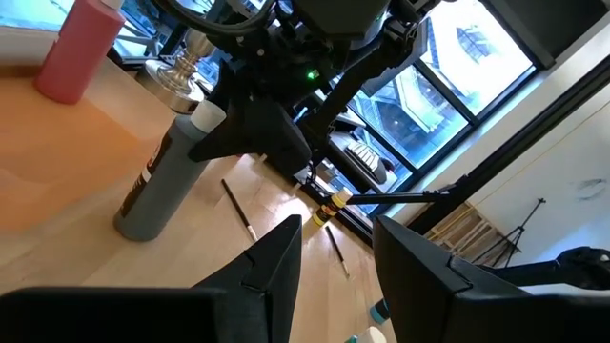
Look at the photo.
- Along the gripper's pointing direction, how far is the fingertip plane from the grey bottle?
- 18.2 centimeters.
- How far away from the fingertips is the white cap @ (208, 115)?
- I'd put it at 21.9 centimeters.
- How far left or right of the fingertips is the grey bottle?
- 14.3 centimeters to the left to line up with the grey bottle.
